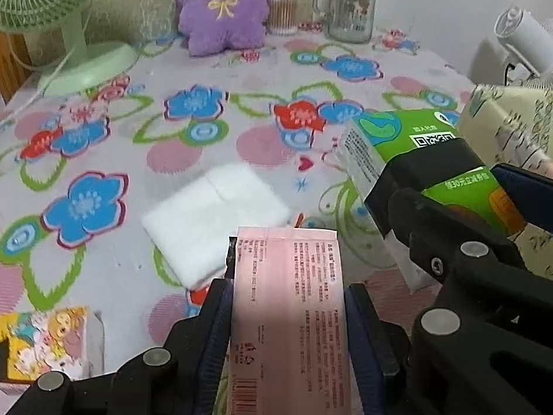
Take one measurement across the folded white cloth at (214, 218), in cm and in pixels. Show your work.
Actual size ≈ 8.8 cm
Endpoints: (163, 255), (266, 182)
Size in pixels = sqrt((266 - 163)^2 + (255 - 182)^2) = 126 px
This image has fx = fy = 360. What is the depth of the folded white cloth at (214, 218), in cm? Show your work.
Depth = focal length * actual size / size in pixels = 360 * 8.8 / 126 = 25.1 cm
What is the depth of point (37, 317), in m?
0.169
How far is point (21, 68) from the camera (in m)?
0.502
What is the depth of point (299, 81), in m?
0.434
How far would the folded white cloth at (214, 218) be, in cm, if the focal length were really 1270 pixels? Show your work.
Depth = focal length * actual size / size in pixels = 1270 * 8.8 / 126 = 88.7 cm
